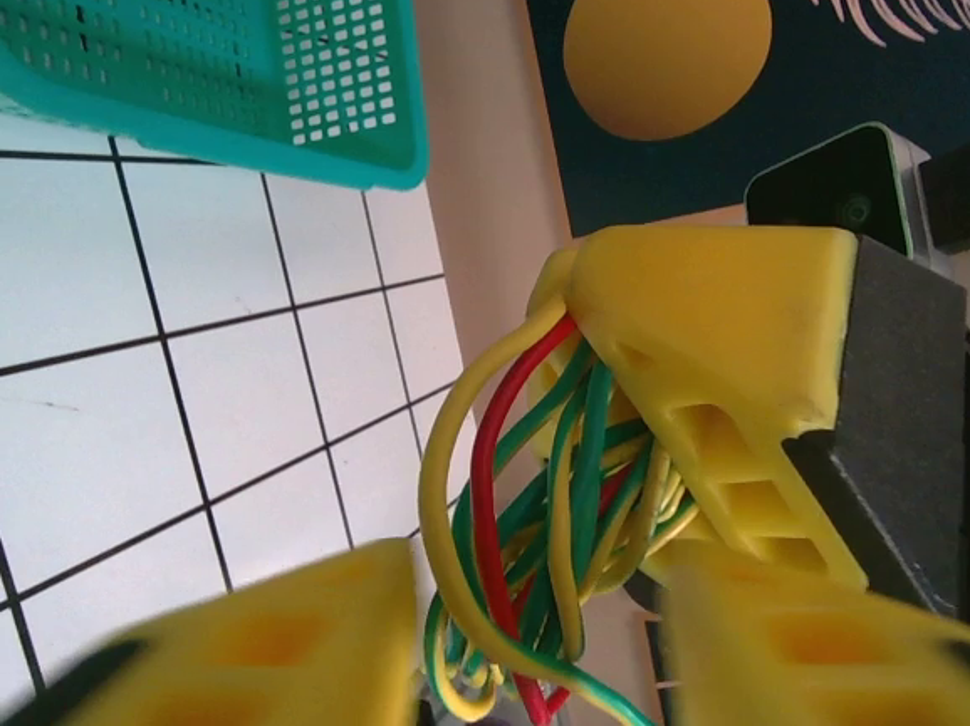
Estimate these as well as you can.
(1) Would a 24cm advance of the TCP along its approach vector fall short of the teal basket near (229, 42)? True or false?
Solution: True.
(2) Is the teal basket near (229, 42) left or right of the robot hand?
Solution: left
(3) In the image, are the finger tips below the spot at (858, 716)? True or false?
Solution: False.
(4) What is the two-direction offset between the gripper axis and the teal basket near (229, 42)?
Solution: 20.3cm to the left; 4.8cm up.
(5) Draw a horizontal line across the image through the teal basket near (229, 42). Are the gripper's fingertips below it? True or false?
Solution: True.
